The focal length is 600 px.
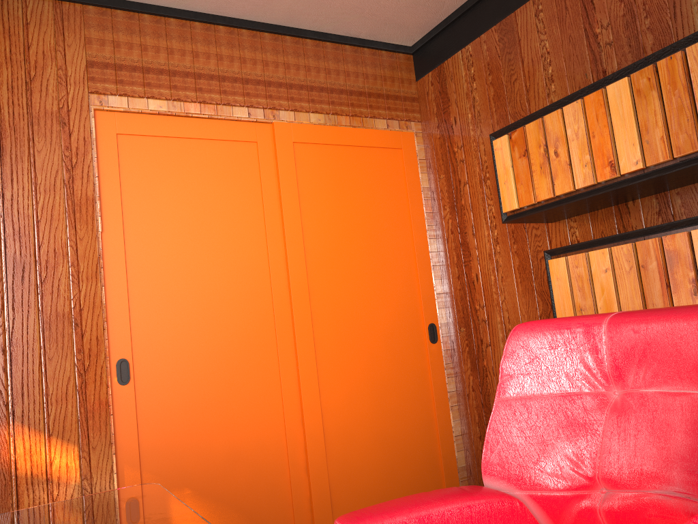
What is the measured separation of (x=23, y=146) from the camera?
8.08 ft

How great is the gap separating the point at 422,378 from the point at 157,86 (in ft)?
6.48

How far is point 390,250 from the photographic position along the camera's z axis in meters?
3.28

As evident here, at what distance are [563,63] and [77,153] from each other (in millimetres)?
2111

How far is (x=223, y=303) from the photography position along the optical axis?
2.82 meters

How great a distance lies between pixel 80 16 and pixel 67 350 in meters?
1.45

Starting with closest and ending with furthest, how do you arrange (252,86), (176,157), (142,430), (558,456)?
(558,456) → (142,430) → (176,157) → (252,86)

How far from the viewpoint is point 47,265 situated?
2436 mm

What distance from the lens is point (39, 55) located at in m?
2.55

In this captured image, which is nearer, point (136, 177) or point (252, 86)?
point (136, 177)

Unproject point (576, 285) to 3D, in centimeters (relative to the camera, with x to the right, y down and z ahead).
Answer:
(83, 9, 220)

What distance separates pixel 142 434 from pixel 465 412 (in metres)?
1.66

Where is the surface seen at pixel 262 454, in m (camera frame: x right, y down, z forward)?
(-0.40, 0.89, 2.79)

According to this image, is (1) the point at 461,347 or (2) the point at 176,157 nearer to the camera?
(2) the point at 176,157

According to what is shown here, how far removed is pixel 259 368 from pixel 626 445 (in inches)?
76.9

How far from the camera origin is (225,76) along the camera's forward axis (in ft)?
9.66

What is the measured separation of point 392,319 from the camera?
322 cm

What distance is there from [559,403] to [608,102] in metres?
1.29

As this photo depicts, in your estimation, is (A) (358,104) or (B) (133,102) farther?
(A) (358,104)

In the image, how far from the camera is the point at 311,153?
10.3 feet

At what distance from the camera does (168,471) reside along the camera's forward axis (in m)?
2.59

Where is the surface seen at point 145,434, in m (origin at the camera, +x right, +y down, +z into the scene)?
(-0.86, 0.73, 2.57)

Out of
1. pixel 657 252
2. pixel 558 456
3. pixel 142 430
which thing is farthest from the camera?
pixel 142 430
